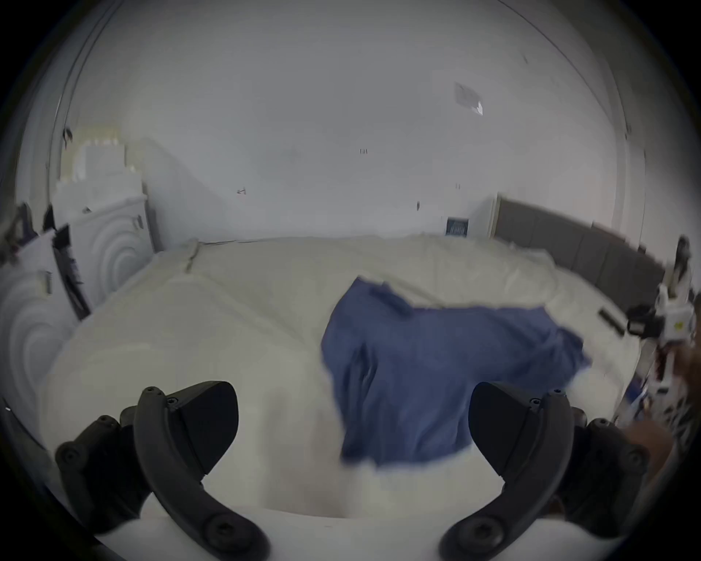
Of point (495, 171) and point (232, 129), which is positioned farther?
point (495, 171)

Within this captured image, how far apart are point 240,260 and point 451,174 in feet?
4.046

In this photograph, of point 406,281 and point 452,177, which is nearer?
point 406,281

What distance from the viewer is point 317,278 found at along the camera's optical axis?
2.016ft

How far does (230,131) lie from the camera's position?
782 mm

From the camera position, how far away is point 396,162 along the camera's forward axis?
1.004m

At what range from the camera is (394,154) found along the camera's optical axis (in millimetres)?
983

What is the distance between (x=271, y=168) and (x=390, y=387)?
3.547 ft

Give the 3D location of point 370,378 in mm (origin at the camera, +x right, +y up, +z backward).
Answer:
(31, -154, -303)

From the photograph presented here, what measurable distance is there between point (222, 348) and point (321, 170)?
3.118ft

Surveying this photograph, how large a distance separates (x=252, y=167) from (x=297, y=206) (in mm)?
331

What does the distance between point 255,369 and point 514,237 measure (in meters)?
1.396

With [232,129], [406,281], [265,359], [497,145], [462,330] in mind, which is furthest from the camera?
[497,145]

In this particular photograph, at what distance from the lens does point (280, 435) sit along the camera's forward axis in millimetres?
215

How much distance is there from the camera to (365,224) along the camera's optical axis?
44.74 inches

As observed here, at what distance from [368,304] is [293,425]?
28.6 cm

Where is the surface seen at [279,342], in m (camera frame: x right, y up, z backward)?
(-0.137, -0.116, -0.371)

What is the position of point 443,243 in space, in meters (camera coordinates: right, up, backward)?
(0.460, 0.186, -0.964)

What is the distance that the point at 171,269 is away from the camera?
2.137 ft

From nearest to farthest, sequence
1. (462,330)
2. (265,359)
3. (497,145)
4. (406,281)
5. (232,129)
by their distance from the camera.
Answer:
(265,359) < (462,330) < (406,281) < (232,129) < (497,145)

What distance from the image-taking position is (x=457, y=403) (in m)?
0.250

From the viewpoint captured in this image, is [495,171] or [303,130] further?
[495,171]

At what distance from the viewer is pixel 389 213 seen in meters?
1.130
